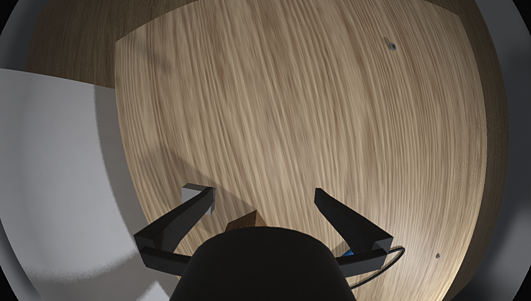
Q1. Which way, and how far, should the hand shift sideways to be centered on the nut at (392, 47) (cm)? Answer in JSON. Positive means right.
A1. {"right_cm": 21.6}

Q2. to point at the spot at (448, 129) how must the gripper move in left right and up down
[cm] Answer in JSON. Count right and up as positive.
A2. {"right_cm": 38.7, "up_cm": 7.3}

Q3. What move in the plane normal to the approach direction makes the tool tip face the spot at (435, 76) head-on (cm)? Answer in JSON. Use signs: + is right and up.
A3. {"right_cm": 34.6, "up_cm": 18.0}

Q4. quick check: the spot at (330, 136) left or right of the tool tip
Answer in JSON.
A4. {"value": "right"}

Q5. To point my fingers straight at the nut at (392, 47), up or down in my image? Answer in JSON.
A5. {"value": "up"}

